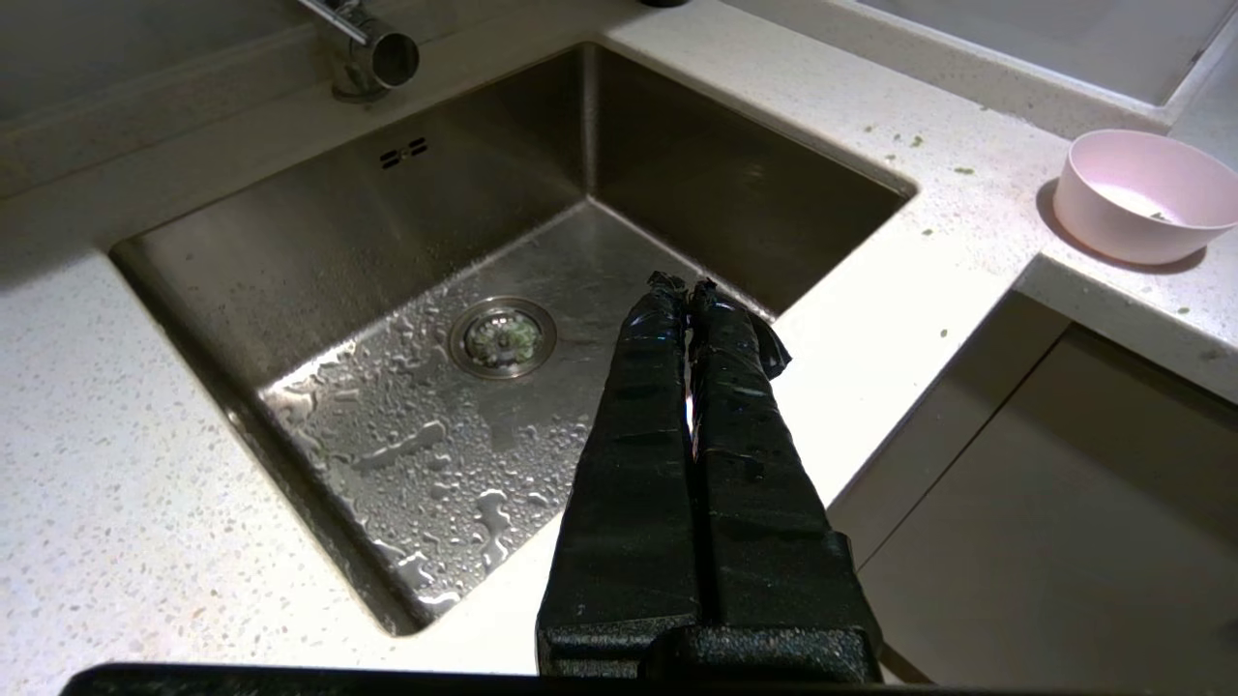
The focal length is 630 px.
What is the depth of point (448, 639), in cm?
28.7
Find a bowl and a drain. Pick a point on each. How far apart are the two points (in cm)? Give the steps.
Bowl: at (1141, 185), depth ~ 50.2 cm
Drain: at (505, 336), depth ~ 67.8 cm
Difference across the image ~ 55.5 cm
Depth difference = 67.8 - 50.2 = 17.6 cm
Straight-line distance = sqrt(difference across the image**2 + depth difference**2) = sqrt(55.5**2 + 17.6**2) = 58.2 cm
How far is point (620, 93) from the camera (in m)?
0.696
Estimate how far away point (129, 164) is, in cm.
50.5
